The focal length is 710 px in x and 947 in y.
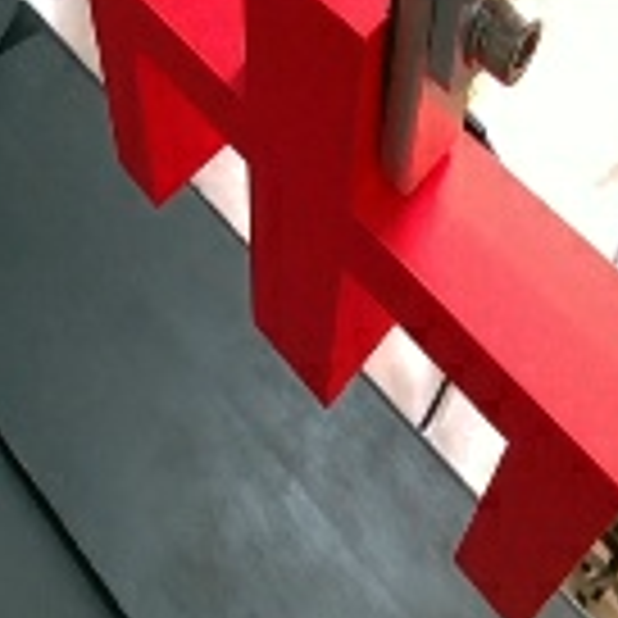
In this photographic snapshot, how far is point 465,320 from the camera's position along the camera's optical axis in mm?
132

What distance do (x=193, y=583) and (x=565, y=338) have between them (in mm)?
352

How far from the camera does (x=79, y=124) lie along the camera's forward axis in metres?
0.576

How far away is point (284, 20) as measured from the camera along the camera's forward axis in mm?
127

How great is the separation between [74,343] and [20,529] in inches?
4.10

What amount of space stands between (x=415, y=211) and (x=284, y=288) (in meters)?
0.045

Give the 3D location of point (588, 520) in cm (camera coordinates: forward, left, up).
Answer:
(13.2, -5.1, -2.9)

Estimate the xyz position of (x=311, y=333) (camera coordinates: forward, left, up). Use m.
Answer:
(0.177, -0.001, -0.004)

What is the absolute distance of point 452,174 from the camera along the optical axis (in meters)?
0.146

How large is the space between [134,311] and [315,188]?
0.391 metres

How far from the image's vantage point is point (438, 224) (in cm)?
14.1

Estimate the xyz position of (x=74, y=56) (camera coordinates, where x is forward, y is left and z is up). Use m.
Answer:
(0.608, 0.205, 0.166)

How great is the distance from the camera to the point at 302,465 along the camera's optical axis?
48.2 centimetres

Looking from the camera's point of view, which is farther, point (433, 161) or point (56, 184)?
point (56, 184)

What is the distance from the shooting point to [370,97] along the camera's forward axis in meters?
0.124

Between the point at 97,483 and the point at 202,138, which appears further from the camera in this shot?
the point at 97,483

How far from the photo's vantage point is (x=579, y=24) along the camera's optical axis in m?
0.605

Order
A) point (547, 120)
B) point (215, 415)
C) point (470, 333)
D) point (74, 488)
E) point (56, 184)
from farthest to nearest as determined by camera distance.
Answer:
point (547, 120), point (56, 184), point (215, 415), point (74, 488), point (470, 333)

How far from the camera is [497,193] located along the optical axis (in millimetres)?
145

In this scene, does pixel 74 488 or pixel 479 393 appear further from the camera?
pixel 74 488

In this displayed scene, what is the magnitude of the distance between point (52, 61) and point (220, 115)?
499mm

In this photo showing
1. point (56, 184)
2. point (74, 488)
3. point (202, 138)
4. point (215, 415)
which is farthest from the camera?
point (56, 184)

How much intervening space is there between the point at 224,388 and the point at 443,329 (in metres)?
0.373
